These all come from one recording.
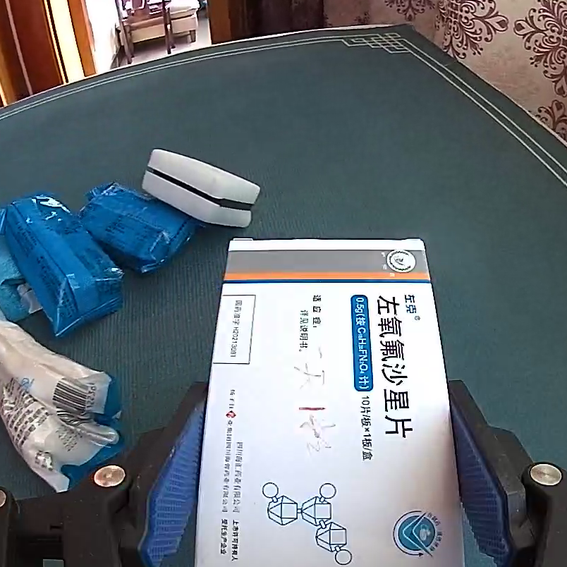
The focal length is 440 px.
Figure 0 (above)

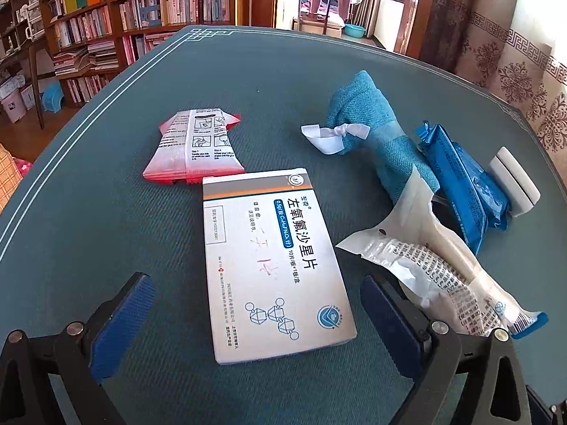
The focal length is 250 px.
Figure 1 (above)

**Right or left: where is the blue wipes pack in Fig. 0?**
Left.

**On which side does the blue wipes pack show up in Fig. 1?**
Right.

